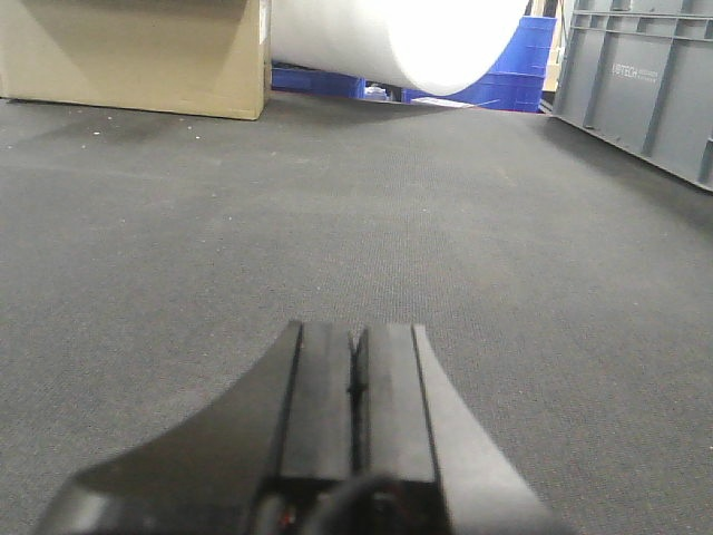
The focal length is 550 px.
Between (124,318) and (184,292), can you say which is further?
(184,292)

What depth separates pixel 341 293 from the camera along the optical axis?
44.3 cm

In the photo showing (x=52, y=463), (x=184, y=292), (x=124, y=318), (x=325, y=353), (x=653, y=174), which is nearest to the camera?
(x=325, y=353)

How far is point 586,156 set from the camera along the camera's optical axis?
939 mm

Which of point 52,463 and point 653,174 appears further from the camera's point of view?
point 653,174

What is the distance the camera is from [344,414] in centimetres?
8.4

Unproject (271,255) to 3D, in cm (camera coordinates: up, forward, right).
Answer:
(-1.2, 49.8, -6.5)

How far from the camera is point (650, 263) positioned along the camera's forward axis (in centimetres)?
54.5

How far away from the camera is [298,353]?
0.326ft

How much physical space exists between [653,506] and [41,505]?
287mm

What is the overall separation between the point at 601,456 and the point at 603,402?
0.161 ft

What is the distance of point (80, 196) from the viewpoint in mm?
605

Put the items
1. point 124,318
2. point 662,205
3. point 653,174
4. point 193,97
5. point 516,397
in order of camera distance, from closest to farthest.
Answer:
point 516,397, point 124,318, point 662,205, point 653,174, point 193,97

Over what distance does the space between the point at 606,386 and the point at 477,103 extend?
128.5 cm

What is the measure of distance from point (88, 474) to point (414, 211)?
1.930 feet

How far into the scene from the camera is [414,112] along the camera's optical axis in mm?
1220

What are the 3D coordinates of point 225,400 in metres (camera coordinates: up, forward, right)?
(-0.024, 0.084, -0.018)

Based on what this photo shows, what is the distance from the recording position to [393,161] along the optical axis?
840 millimetres

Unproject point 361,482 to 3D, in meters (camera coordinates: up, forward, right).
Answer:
(-0.031, 0.072, 0.002)

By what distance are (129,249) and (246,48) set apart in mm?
622

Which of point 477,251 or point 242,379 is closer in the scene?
point 242,379

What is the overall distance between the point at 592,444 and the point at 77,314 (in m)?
0.339

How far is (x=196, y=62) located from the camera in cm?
100.5
